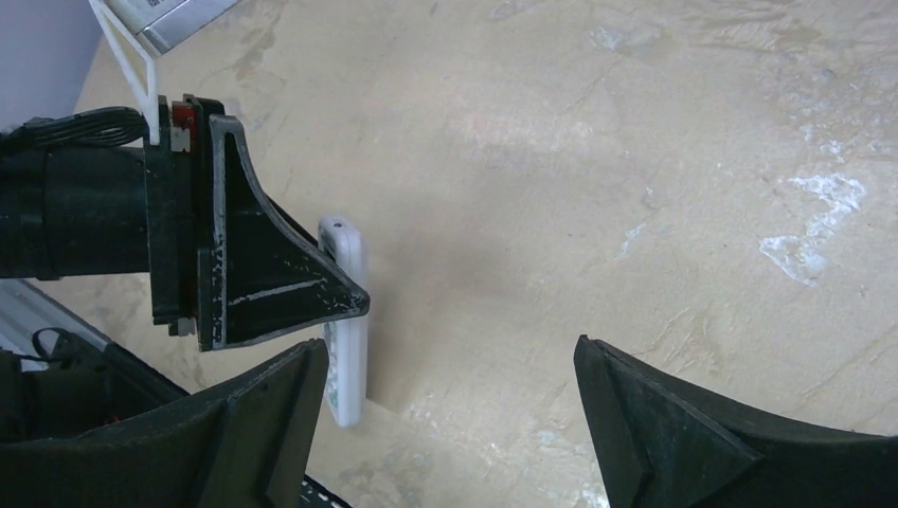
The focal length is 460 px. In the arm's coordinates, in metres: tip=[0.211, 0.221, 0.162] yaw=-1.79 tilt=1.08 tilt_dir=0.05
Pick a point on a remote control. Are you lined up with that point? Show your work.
Remote control: at (341, 242)
Going straight down, the gripper lands at: (560, 348)
Gap right in the image ≈ -0.092 m
Gap up in the image ≈ 0.054 m
Image right, in the arm's axes = (cos(yaw), sin(yaw)) = (cos(-1.79), sin(-1.79)) = (-0.217, -0.976)
Image up, in the arm's axes = (-sin(yaw), cos(yaw)) = (0.976, -0.217)
Move = gap right · image right + gap up · image up = -0.092 · (-0.217, -0.976) + 0.054 · (0.976, -0.217) = (0.073, 0.078) m
Target = tip + move = (0.211, 0.221) + (0.073, 0.078) = (0.284, 0.299) m
Distance to move = √(0.073² + 0.078²) = 0.107 m
Lined up (within 0.02 m)? 0.107 ≥ 0.02, so no
